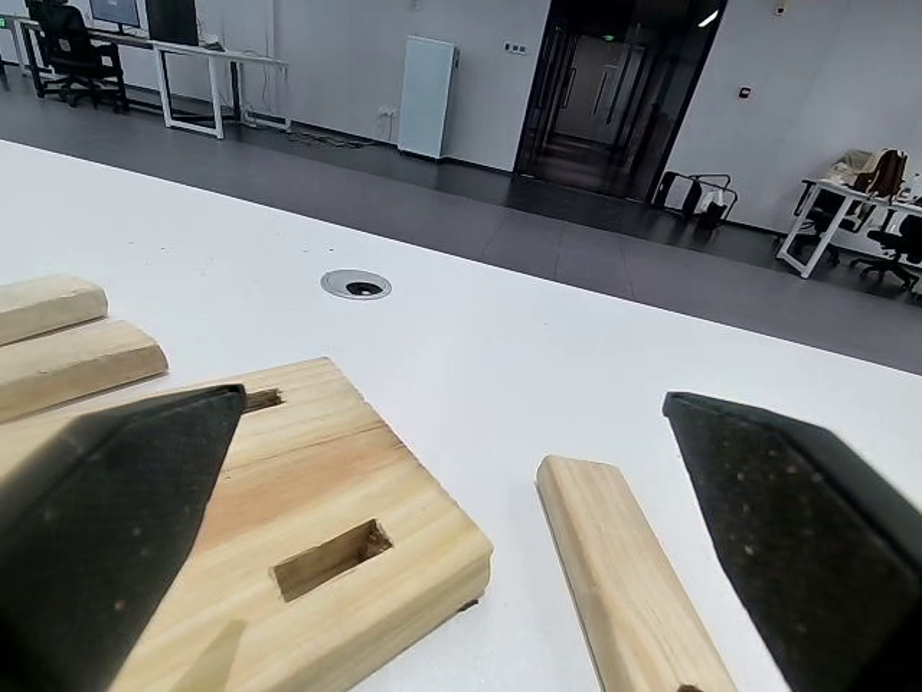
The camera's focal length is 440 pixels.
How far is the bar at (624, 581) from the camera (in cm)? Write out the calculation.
Physical size ≈ 3.4 cm
Edges: (575, 606), (668, 560)
Apparent size = √((668 − 575)² + (606 − 560)²) = 104 px
Depth = focal length × physical size ÷ apparent size = 440 × 3.4 ÷ 104 = 14.4 cm
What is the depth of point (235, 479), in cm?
13.4
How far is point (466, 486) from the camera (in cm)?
17.6
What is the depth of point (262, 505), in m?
0.129
